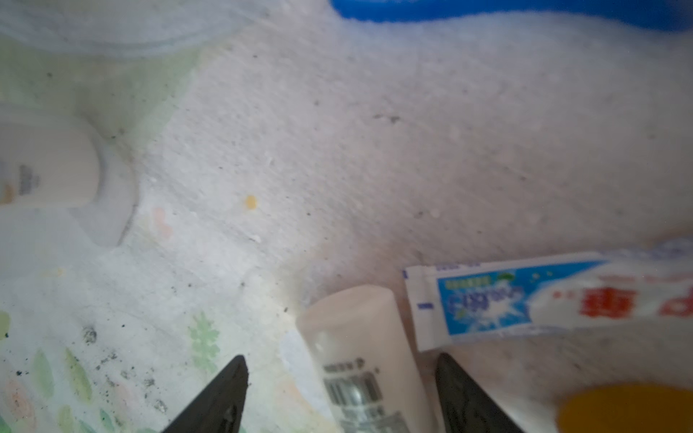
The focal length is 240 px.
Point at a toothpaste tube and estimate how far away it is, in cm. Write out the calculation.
Position in the image: (554, 293)
Edges: (548, 256), (558, 332)
Size in the image = sqrt((558 - 548)**2 + (332 - 256)**2) = 77 px
Real size ~ 2.6 cm
Depth = focal length * real size / size in the image = 240 * 2.6 / 77 = 8.1 cm
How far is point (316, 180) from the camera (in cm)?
10.4
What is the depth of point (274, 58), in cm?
10.0
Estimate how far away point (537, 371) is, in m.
0.090
